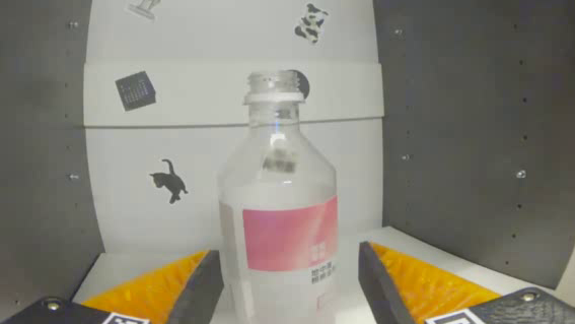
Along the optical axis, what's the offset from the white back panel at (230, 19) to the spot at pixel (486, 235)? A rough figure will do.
Approximately -76mm.
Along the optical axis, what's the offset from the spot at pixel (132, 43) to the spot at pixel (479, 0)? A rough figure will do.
Approximately -96mm.
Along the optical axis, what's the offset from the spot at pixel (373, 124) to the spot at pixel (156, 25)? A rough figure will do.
Approximately -93mm.
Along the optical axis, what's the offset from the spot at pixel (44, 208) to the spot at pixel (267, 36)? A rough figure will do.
Approximately 149mm.
